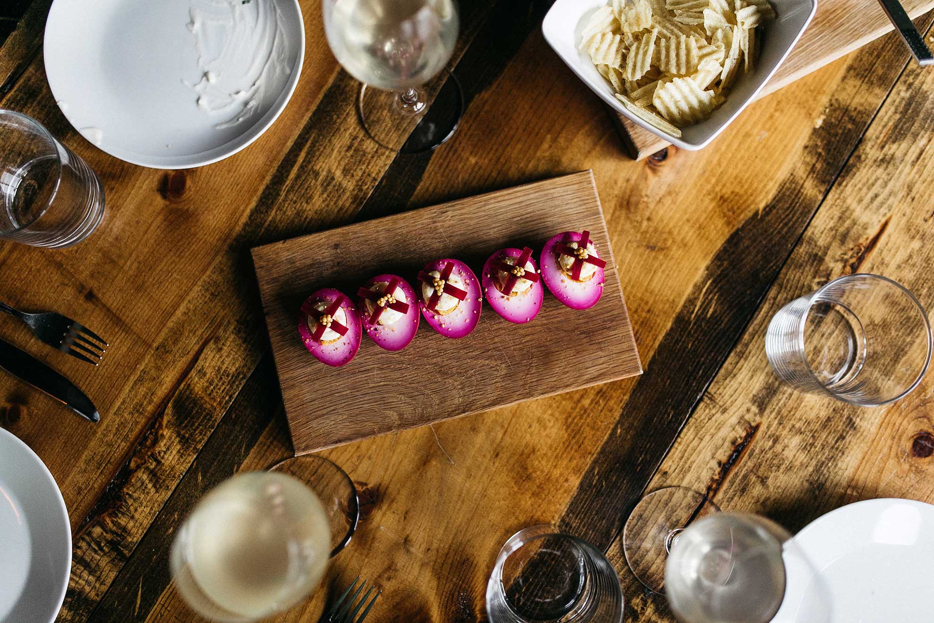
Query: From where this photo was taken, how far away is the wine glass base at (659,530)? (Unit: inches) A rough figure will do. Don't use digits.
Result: twenty-one inches
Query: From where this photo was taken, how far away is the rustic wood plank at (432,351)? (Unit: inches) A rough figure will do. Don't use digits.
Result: twenty-one inches
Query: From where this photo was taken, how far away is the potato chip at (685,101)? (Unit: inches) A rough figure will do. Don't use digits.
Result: eighteen inches
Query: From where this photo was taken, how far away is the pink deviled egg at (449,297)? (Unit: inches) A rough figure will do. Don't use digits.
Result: nineteen inches
